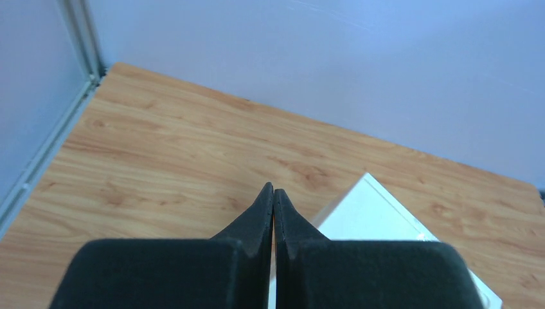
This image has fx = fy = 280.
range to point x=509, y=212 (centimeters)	68.0
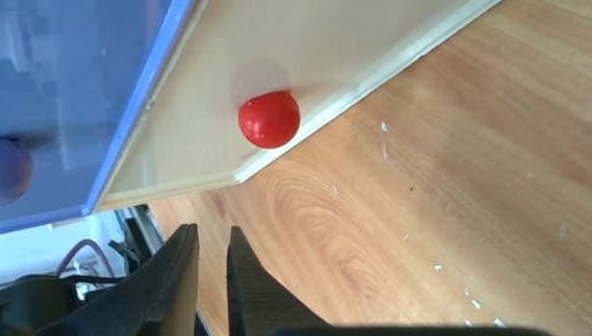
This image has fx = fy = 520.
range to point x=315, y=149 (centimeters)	21.4
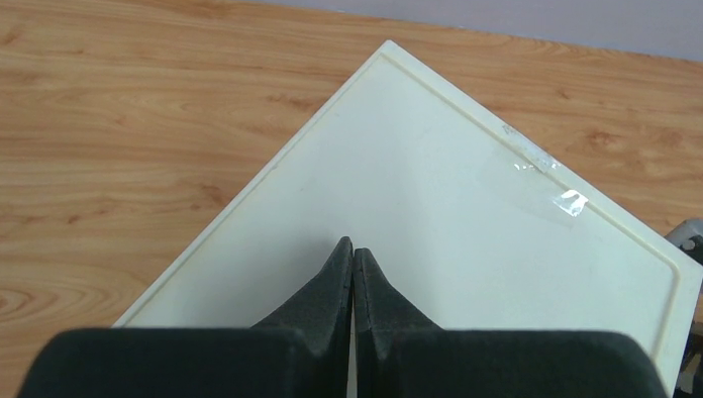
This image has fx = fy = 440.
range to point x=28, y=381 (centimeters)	3.3
